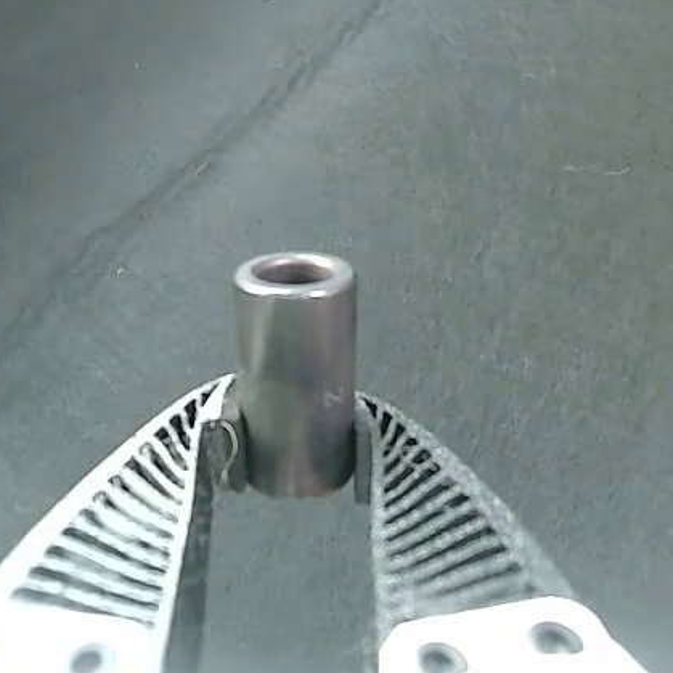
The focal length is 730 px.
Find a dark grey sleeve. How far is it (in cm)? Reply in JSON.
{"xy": [296, 339], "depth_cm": 11.4}
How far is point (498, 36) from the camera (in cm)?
37.0
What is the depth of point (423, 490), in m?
0.103
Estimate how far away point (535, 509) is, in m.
0.238
